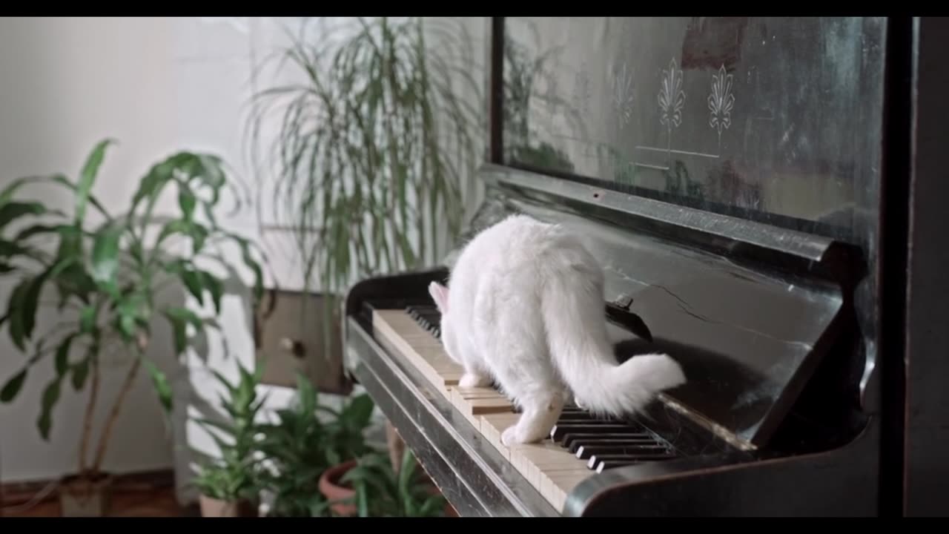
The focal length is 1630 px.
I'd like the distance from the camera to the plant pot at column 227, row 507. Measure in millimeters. Around 3576 mm
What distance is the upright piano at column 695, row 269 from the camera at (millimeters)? Around 1926 mm
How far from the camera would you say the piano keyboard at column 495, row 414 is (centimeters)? Around 195.8 cm
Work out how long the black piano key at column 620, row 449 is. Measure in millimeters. Around 103 mm
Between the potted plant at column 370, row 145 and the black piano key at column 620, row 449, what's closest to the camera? The black piano key
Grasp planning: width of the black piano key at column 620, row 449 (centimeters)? Around 1.3 cm
